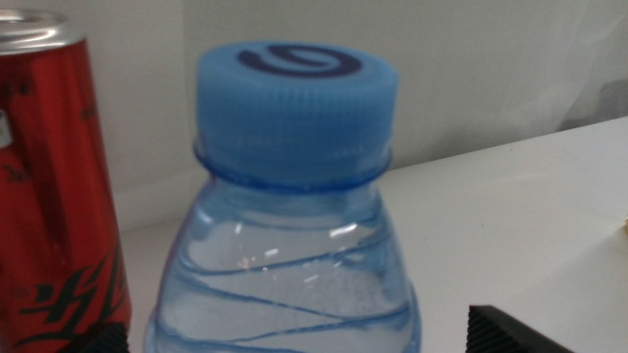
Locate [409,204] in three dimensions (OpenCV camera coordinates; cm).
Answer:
(6.9, 2.0, 32.0)

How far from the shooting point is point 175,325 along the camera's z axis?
21.8 cm

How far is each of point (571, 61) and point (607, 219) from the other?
9.00 inches

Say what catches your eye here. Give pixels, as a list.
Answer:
- slim red can (55, 176)
- bottle (294, 226)

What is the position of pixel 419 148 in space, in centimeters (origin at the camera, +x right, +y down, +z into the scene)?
(9.5, -2.5, 39.6)

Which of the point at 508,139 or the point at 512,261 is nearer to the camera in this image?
the point at 512,261

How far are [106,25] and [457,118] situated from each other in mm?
306

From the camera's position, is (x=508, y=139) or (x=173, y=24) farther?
(x=508, y=139)

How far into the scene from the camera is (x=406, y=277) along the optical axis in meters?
0.27

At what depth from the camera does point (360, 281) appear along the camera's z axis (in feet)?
0.84

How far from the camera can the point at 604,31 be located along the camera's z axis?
490 millimetres

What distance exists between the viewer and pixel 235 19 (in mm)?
241

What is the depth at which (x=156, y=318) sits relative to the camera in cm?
22.1

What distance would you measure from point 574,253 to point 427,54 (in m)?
0.17

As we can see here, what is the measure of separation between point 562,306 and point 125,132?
0.25m

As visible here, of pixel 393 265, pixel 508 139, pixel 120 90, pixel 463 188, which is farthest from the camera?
pixel 508 139

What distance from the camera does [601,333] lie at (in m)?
0.23

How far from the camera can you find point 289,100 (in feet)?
0.95
